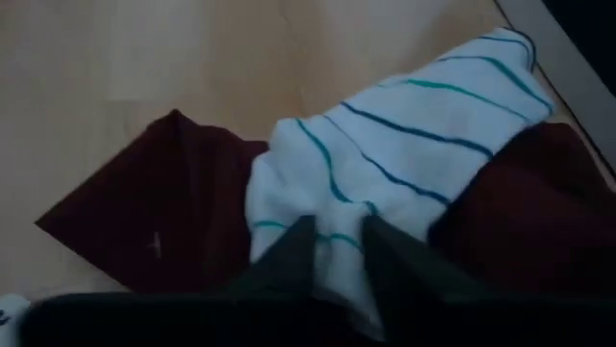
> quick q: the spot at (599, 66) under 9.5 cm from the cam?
nope
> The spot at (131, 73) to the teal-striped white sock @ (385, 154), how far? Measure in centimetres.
12.3
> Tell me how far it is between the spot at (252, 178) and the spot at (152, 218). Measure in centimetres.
3.7
